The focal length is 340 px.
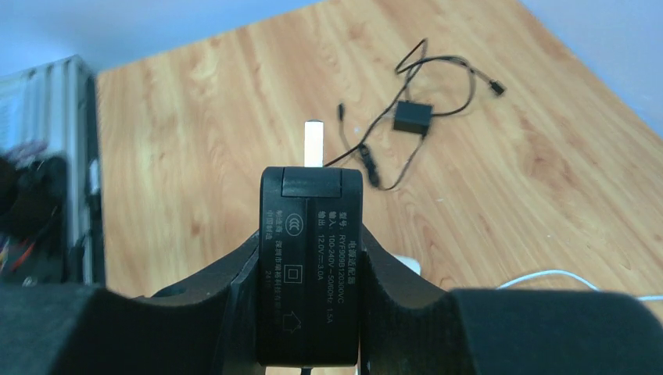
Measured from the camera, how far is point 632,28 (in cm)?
42.4

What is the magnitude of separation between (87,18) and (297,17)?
34.0 cm

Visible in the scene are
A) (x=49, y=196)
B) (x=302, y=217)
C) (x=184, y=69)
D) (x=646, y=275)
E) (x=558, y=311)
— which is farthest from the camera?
(x=184, y=69)

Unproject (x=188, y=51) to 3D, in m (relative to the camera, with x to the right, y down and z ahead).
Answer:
(-0.243, -0.231, 0.578)

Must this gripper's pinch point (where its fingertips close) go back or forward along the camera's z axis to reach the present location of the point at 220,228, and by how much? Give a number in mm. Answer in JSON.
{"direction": "forward", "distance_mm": 271}

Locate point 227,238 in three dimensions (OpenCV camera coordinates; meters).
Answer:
(-0.125, 0.065, 0.413)

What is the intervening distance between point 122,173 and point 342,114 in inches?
12.74

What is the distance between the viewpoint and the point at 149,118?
1.693 ft

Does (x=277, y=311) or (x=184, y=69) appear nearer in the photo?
(x=277, y=311)

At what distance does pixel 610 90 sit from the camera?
1.512 feet

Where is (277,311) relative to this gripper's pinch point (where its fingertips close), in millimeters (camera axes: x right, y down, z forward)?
(-9, 18, -50)

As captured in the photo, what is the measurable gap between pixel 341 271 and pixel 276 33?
1.857 feet

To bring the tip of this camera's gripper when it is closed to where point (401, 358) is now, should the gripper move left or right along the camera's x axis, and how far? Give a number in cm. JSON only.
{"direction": "right", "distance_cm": 1.8}

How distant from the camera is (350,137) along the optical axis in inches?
18.32

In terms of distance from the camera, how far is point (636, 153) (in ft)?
1.36

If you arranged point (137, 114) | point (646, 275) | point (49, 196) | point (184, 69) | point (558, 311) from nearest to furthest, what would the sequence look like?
point (558, 311) < point (646, 275) < point (49, 196) < point (137, 114) < point (184, 69)

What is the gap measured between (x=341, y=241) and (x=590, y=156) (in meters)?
0.46

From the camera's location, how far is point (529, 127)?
447 millimetres

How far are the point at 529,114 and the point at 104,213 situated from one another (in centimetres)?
58.9

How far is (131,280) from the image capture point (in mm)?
399

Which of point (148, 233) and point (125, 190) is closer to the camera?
point (148, 233)

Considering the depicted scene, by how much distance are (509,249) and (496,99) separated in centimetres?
21.8

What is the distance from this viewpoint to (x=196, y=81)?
1.779 feet

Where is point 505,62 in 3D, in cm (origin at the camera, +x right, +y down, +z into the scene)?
(26.6, -18.6, 50.2)

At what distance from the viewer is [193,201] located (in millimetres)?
442

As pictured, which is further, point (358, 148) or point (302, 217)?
point (358, 148)

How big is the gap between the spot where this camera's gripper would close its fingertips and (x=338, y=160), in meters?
0.31
